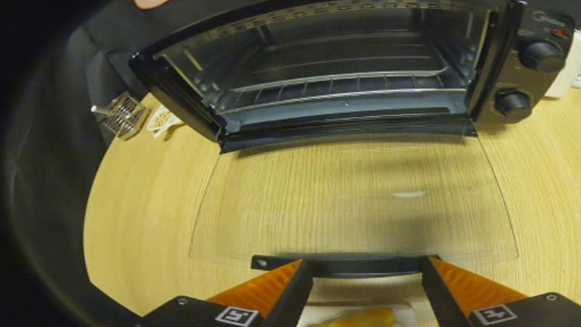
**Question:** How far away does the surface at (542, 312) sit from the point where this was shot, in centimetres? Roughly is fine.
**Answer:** I'd estimate 4 centimetres.

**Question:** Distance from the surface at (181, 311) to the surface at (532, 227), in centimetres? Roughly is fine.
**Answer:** Somewhere around 29 centimetres.

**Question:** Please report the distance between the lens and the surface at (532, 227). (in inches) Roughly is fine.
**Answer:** Its depth is about 6 inches.

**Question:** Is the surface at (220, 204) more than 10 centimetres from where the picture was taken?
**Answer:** yes

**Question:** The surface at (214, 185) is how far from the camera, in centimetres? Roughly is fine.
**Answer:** Maybe 31 centimetres.

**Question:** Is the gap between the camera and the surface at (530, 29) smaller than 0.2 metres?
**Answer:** yes

